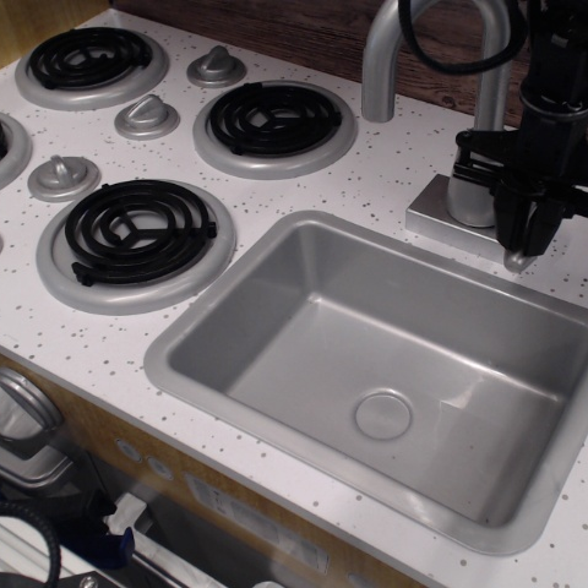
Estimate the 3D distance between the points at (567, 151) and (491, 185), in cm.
5.8
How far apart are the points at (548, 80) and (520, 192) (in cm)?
7.3
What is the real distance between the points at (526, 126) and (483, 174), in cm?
5.0
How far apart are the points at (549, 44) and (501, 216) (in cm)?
11.2
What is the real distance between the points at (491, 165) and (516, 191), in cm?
2.5
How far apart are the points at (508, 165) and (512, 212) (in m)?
0.027
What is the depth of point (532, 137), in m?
0.395
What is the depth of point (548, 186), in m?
0.427
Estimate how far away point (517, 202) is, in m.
0.427
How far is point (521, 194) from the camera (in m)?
0.426
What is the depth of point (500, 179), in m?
0.426
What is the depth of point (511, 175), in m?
0.427
